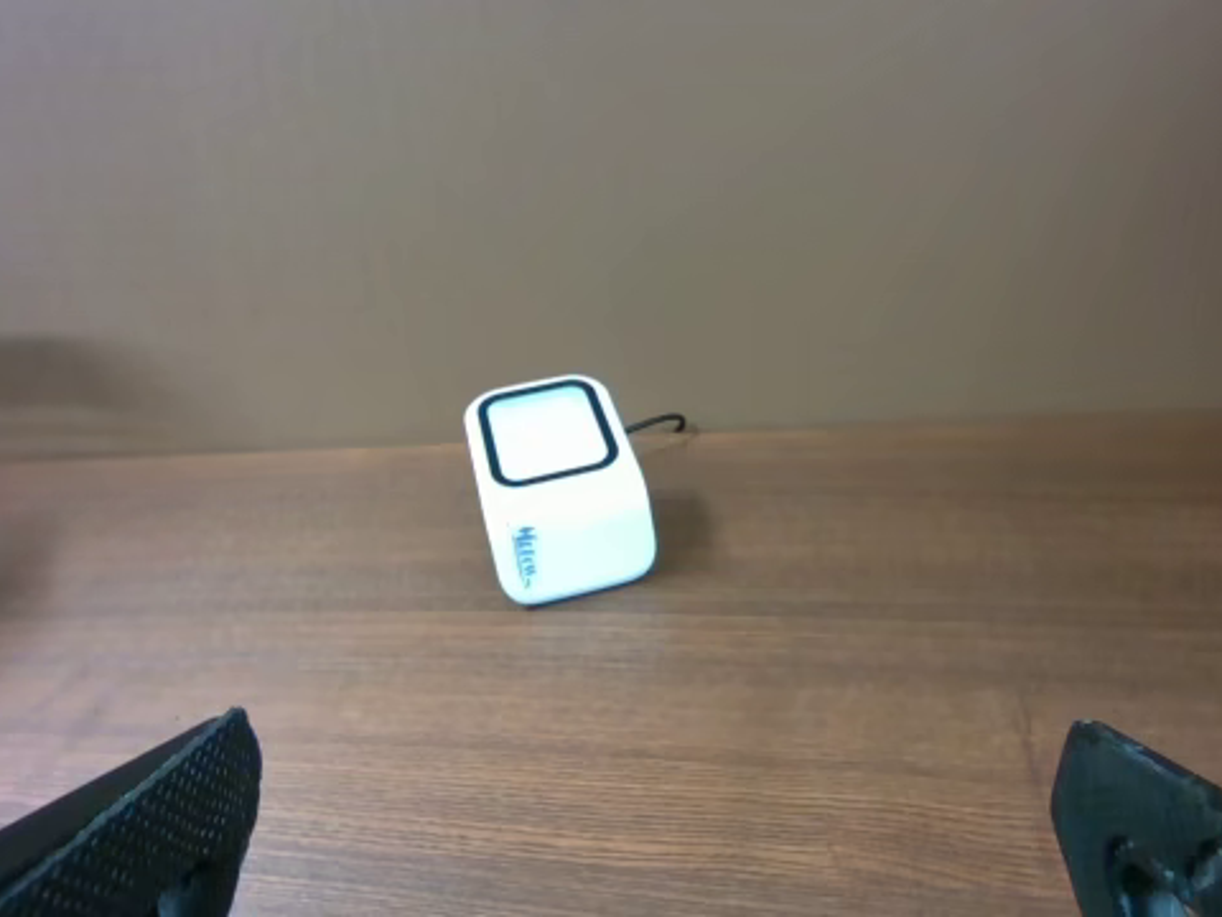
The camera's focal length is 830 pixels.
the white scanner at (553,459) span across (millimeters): 86
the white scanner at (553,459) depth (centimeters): 46.2
